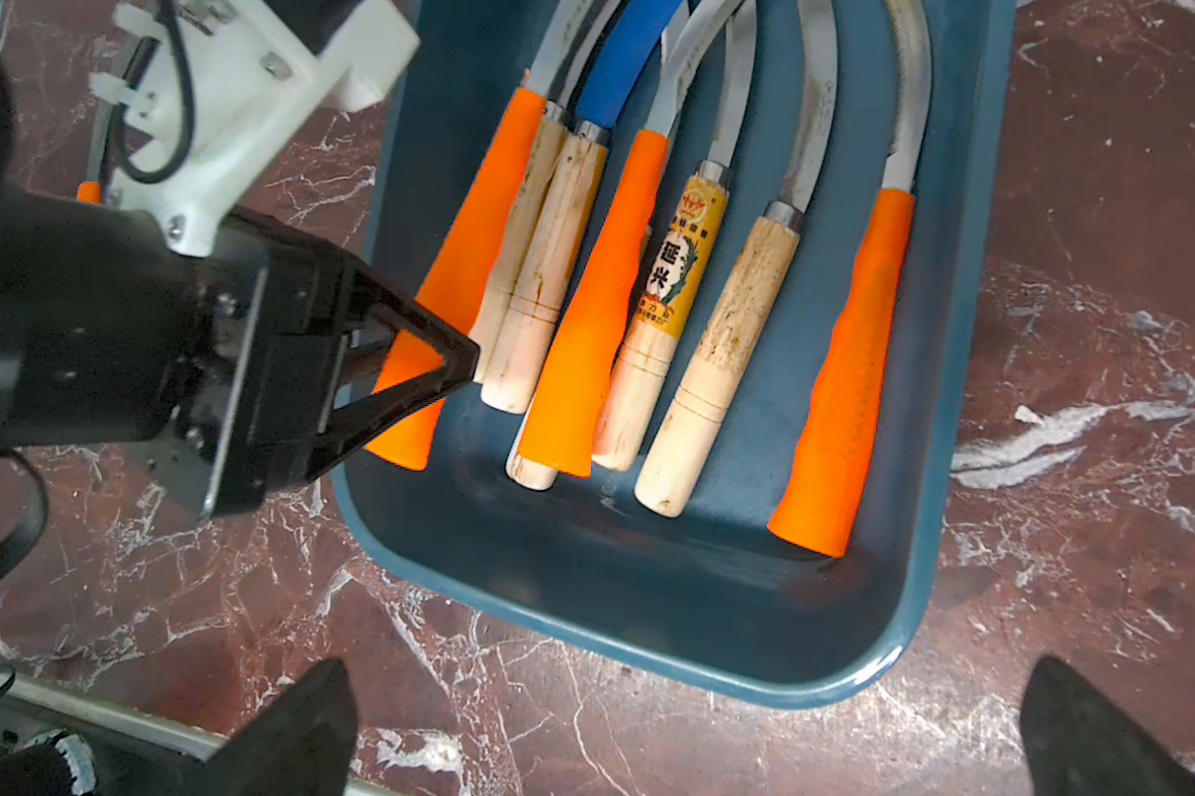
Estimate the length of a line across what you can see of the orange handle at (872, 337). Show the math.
True size ≈ 13.5 cm
Edge pixels: (804, 546), (911, 221)
Apparent size = √((911 - 804)² + (546 - 221)²) = 342 px
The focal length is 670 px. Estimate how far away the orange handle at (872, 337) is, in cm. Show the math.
Distance from the camera = focal length × true size / apparent size = 670 × 13.5 / 342 = 26.4 cm
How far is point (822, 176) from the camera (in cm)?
30.6
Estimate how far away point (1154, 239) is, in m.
0.264
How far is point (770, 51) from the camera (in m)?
0.321
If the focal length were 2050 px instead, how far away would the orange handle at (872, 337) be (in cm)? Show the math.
Distance from the camera = focal length × true size / apparent size = 2050 × 13.5 / 342 = 80.9 cm
